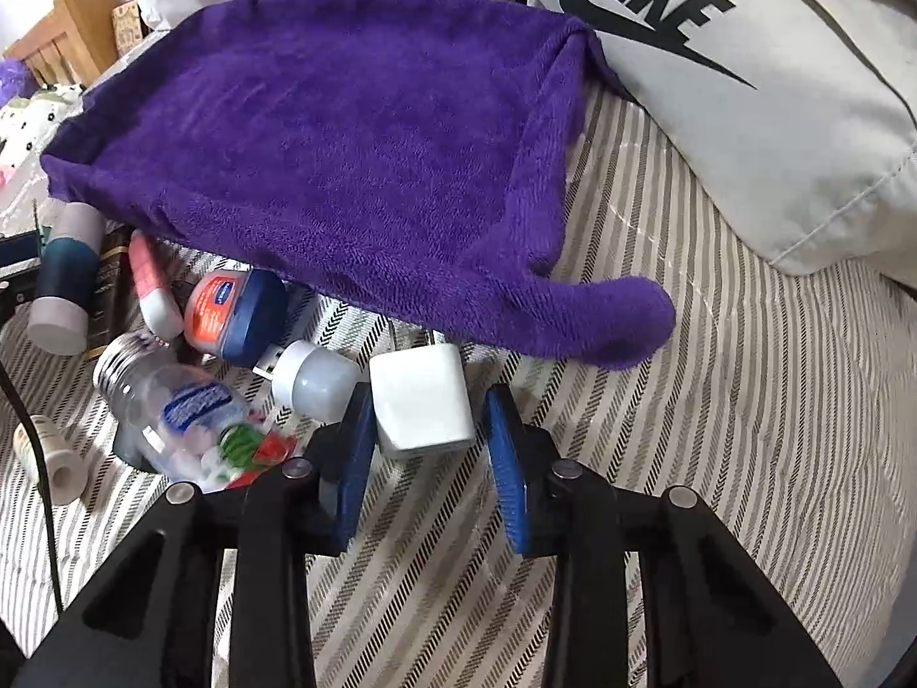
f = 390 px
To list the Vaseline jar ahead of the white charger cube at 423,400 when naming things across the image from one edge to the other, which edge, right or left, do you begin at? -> left
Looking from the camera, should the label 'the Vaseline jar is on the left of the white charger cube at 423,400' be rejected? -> no
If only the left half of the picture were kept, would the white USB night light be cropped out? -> no
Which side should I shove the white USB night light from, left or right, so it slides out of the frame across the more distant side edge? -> left
